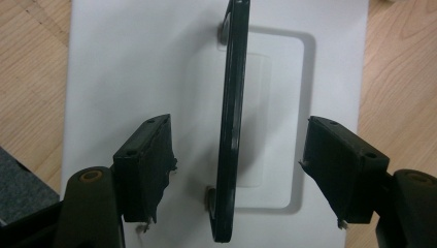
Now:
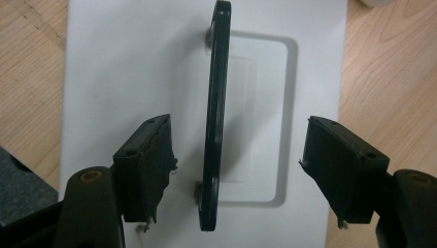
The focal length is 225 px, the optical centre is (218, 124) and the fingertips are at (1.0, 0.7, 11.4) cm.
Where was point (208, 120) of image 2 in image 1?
[223, 120]
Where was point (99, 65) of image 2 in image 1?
[103, 62]
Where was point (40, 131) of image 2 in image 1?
[42, 131]
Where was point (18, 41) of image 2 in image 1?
[19, 37]
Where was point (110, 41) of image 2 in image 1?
[116, 37]
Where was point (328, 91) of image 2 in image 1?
[347, 90]
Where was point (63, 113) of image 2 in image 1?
[65, 112]
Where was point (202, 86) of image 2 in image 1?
[213, 84]
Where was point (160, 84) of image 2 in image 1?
[168, 82]
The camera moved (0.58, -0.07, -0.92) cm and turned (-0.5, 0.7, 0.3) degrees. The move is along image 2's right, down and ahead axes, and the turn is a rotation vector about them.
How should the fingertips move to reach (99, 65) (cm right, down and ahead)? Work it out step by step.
Match in image 1: (103, 62)
Lens distortion: small
Without the rotation = (103, 62) rotated by (0.5, -0.7, -0.3) degrees = (99, 60)
Parallax in y = 60 − 65 = -5 px, too small to triangulate
Depth by eye ≈ 13.7 cm
Right of the camera = (x − centre x) × depth / focal length = (99 − 218) × 13.7 / 225 = -7.2 cm
Down from the camera = (y − centre y) × depth / focal length = (65 − 124) × 13.7 / 225 = -3.6 cm
From the fingertips = (right, down, depth) − fingertips = (-7.2, -3.6, 13.7) − (1.0, 0.7, 11.4) = (-8.2, -4.3, 2.3) cm
Is that point where the fingertips would close? no
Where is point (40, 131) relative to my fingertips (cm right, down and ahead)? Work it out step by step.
Match in image 1: (42, 131)
Lens distortion: small
Without the rotation = (42, 131) rotated by (0.5, -0.7, -0.3) degrees = (38, 130)
Parallax in x = 38 − 40 = -2 px, too small to triangulate
Depth by eye ≈ 15.8 cm
Right of the camera ≈ -12.7 cm
Down from the camera ≈ 0.5 cm
From the fingertips = (right, down, depth) − fingertips = (-12.7, 0.5, 15.8) − (1.0, 0.7, 11.4) = (-13.7, -0.2, 4.4) cm
Is that point where the fingertips would close? no
